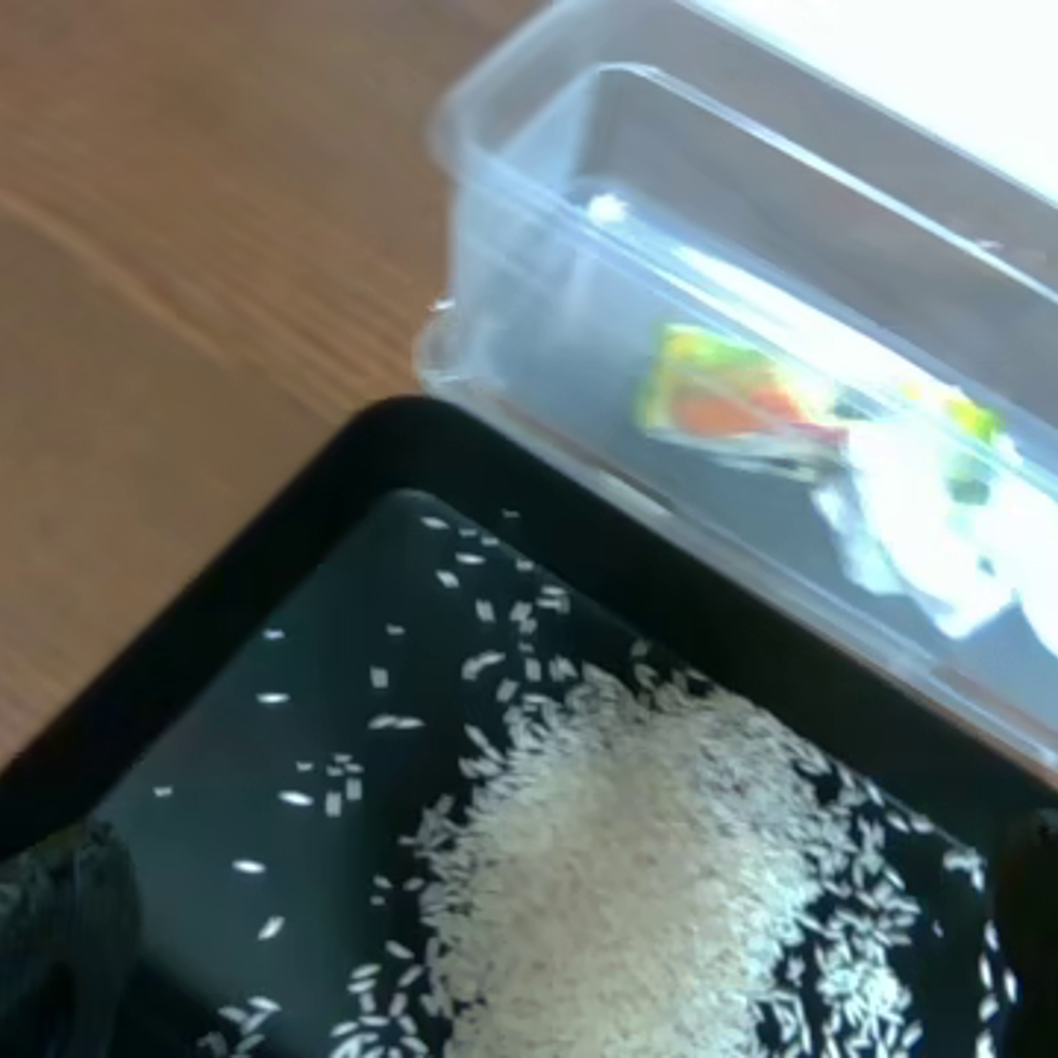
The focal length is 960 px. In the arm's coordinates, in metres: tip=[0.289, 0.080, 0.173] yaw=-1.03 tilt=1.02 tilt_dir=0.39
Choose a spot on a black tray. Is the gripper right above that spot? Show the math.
Black tray: at (321, 574)
Where the gripper would land: (389, 1015)
Gap right in the picture ≈ -0.033 m
Gap up in the picture ≈ 0.125 m
Picture right, in the arm's axes = (cos(yaw), sin(yaw)) = (cos(-1.03), sin(-1.03)) = (0.515, -0.857)
Picture up, in the arm's axes = (-sin(yaw), cos(yaw)) = (0.857, 0.515)
Move = gap right × picture right + gap up × picture up = -0.033 × (0.515, -0.857) + 0.125 × (0.857, 0.515) = (0.090, 0.093) m
Goal = tip + move = (0.289, 0.080) + (0.090, 0.093) = (0.379, 0.173) m
Length of the move = √(0.090² + 0.093²) = 0.129 m
Lined up (within 0.02 m)? 0.129 ≥ 0.02, so no
